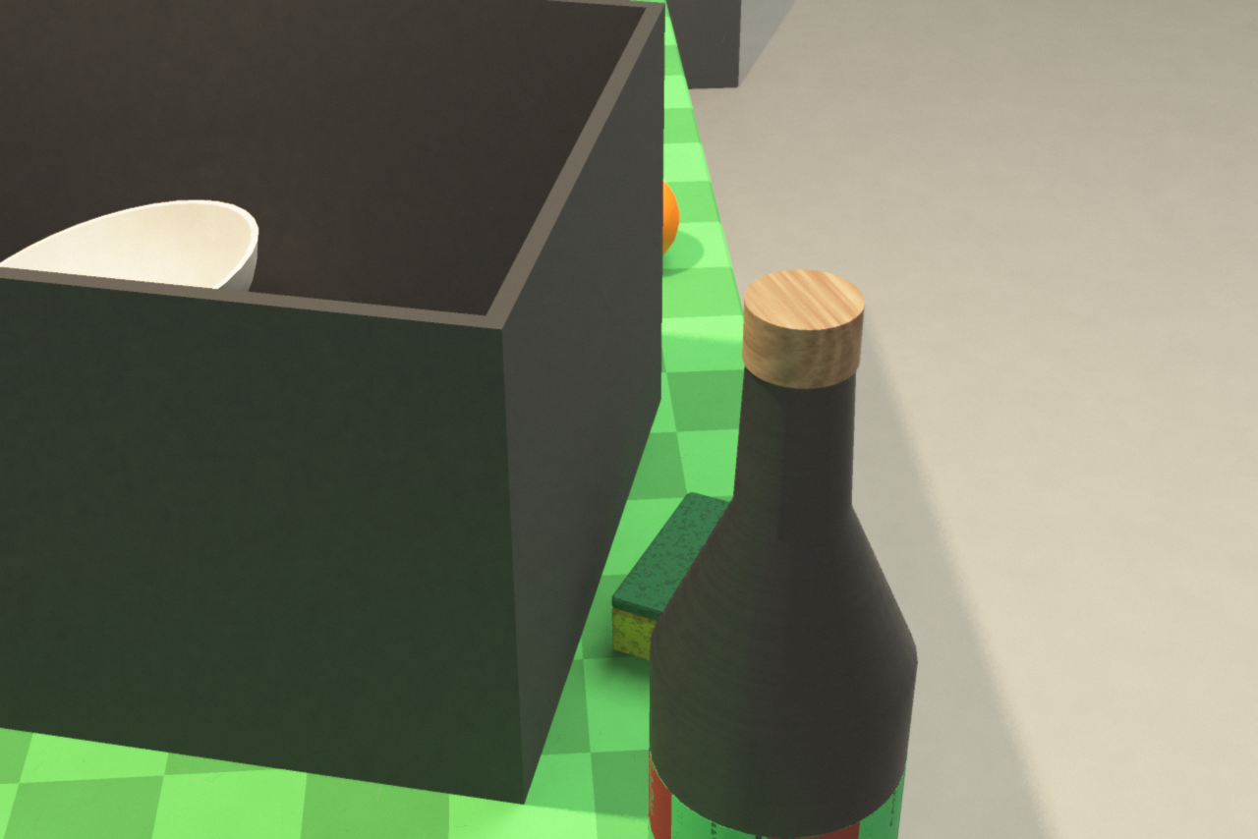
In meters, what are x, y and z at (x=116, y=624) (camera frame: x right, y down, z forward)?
(-0.200, 0.080, 0.709)

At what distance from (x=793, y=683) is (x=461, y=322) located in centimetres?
18.6

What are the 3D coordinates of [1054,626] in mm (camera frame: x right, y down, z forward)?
(438, 213, 1867)

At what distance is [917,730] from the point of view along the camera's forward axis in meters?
1.740

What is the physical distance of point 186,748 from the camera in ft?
2.430

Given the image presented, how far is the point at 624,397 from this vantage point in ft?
2.785

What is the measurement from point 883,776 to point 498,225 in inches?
18.69

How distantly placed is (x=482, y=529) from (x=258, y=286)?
1.209 ft

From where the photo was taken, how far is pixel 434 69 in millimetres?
876

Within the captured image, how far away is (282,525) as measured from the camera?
664 mm

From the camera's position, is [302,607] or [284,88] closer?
[302,607]

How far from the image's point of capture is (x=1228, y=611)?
1.886 meters

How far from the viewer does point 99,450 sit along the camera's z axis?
661mm

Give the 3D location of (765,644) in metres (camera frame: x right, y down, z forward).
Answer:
(0.036, 0.060, 0.481)

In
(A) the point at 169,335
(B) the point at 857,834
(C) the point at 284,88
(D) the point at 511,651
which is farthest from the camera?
(C) the point at 284,88

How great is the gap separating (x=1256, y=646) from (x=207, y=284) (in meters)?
1.335

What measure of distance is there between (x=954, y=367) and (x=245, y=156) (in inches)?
58.60

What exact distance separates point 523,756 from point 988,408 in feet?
5.180

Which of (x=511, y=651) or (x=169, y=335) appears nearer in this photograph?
(x=169, y=335)

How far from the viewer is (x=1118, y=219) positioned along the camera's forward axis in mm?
2614

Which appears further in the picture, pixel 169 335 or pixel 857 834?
pixel 169 335

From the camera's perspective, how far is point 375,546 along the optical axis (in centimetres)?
66.0

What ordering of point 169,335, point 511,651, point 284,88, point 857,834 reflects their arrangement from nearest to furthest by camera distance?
point 857,834
point 169,335
point 511,651
point 284,88
